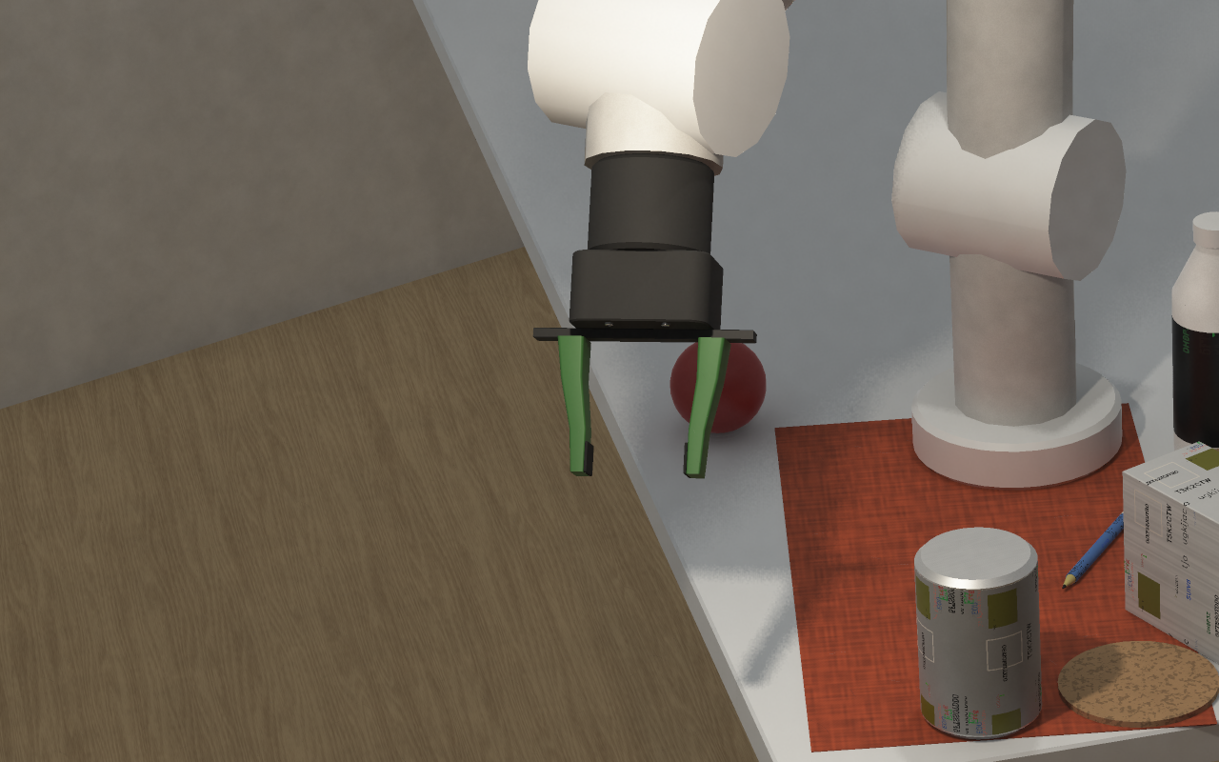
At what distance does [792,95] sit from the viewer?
359.7cm

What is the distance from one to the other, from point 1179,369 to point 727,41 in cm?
51.2

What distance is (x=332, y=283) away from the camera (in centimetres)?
547.0

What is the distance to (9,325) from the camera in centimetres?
525.1

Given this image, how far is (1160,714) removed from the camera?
267.2 centimetres

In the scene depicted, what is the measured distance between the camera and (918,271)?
3276mm

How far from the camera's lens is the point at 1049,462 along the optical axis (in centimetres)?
294.2

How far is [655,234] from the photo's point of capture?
2586 millimetres

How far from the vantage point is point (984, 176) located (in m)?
2.879

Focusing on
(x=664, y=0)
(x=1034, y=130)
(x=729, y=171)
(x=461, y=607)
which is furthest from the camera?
(x=461, y=607)

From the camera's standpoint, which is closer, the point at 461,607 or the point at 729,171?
the point at 729,171

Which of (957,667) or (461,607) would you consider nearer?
(957,667)

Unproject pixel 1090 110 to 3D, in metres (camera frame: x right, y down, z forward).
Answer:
(0.384, -0.216, 3.528)

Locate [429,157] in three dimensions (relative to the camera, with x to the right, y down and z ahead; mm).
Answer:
(-224, -277, 5479)

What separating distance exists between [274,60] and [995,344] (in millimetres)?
2492

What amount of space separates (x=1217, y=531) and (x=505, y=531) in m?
2.283

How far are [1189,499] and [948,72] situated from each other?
35.3cm

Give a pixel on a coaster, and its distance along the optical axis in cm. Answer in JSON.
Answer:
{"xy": [1138, 684], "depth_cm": 270.6}
